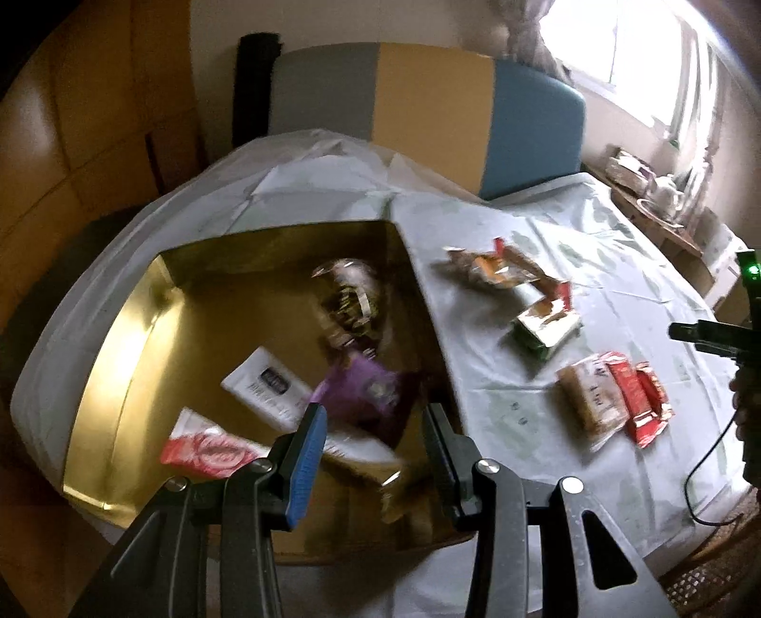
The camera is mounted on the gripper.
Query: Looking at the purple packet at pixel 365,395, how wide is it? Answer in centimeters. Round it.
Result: 4 centimeters
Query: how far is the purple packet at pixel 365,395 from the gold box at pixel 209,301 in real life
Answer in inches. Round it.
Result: 8 inches
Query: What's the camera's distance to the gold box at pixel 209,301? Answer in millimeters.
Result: 272 millimeters
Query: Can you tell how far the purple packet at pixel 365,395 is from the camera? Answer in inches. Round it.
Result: 7 inches
